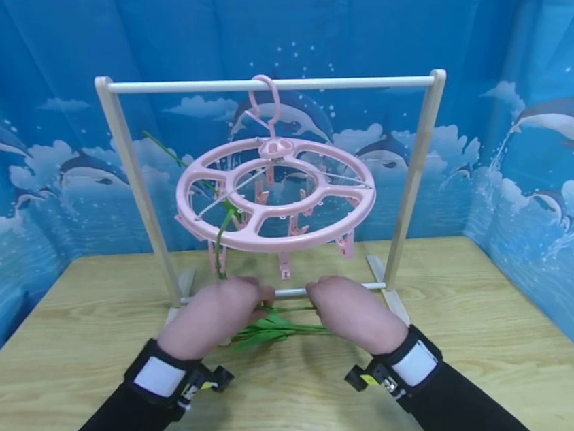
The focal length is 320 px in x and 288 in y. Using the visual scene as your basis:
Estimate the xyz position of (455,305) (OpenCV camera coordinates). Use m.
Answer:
(0.337, 0.198, 0.638)

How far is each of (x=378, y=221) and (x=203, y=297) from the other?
0.514m

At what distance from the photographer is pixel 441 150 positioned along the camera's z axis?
655 millimetres

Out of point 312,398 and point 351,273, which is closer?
point 312,398

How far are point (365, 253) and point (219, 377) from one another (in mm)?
494

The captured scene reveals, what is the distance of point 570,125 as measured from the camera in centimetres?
51.1

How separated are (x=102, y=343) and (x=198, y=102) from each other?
499 millimetres

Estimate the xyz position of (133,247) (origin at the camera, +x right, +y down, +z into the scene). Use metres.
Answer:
(-0.370, 0.087, 0.787)

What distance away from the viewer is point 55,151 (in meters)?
0.608

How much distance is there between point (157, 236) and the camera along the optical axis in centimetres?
54.0

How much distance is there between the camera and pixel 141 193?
0.486 m

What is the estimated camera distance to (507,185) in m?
0.643

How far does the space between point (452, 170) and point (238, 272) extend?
53.0 centimetres

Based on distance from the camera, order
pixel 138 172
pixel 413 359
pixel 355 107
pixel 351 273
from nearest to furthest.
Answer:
pixel 413 359 → pixel 138 172 → pixel 355 107 → pixel 351 273

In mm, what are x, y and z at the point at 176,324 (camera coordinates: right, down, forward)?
(-131, 143, 385)

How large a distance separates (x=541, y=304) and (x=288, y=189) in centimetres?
55.4

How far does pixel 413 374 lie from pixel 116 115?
0.501 meters

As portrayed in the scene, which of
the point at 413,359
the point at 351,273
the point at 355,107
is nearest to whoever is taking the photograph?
the point at 413,359

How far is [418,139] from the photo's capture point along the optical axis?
0.478m

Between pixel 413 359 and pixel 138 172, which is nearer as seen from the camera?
pixel 413 359

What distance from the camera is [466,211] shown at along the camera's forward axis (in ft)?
2.584

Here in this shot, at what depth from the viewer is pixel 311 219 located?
770mm

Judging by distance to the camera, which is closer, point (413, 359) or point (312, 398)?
point (413, 359)
